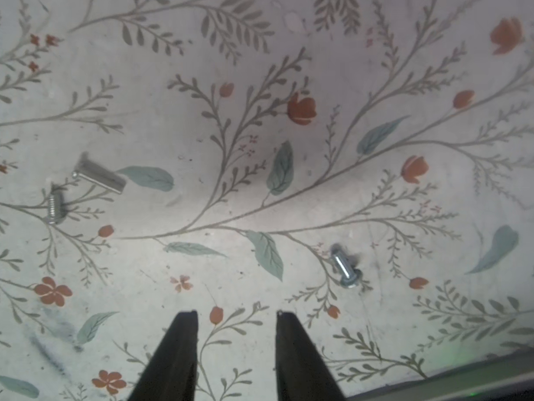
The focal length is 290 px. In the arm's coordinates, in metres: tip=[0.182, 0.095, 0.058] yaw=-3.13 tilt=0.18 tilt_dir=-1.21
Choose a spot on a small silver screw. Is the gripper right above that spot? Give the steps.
Small silver screw: at (54, 199)
Where the gripper would land: (242, 243)
Error right in the picture: about -0.087 m
Error up in the picture: about 0.022 m
Picture right, in the arm's axes = (cos(yaw), sin(yaw)) = (cos(-3.13), sin(-3.13)) = (-1.000, -0.012)
Picture up, in the arm's axes = (-sin(yaw), cos(yaw)) = (0.012, -1.000)
Move = error right * picture right + error up * picture up = -0.087 * (-1.000, -0.012) + 0.022 * (0.012, -1.000) = (0.087, -0.021) m
Goal = tip + move = (0.182, 0.095) + (0.087, -0.021) = (0.269, 0.074) m
Length of the move = sqrt(0.087^2 + (-0.021)^2) = 0.089 m
Lined up (within 0.02 m)? 0.089 >= 0.02, so no
